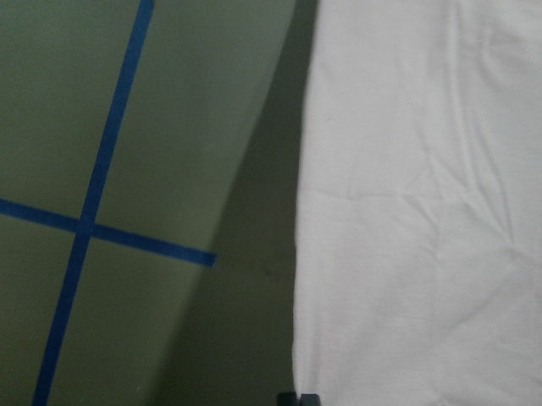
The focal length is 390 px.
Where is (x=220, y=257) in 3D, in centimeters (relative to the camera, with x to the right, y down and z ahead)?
(-3.6, 3.7, 27.6)

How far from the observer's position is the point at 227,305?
278 mm

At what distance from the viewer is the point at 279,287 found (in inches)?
10.96

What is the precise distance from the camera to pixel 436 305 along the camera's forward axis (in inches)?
10.87

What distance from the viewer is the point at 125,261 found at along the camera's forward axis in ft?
0.896

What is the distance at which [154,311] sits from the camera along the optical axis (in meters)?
0.275

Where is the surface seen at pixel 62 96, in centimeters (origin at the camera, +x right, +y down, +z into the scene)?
(-14.2, -7.5, 26.8)

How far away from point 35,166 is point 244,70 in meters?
0.157

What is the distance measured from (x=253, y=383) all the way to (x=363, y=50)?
0.812 ft

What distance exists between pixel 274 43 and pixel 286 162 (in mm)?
83

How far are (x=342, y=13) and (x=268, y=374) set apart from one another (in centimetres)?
26.0

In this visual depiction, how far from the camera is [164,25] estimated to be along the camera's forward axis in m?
0.269

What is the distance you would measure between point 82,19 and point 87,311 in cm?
20.0

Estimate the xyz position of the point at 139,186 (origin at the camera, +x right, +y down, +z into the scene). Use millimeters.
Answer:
(-91, -13, 272)

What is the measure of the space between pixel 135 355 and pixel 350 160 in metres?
0.203

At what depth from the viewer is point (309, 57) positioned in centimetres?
27.4

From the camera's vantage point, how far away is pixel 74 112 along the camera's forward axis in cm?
26.8

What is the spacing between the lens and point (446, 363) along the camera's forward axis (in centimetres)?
27.7
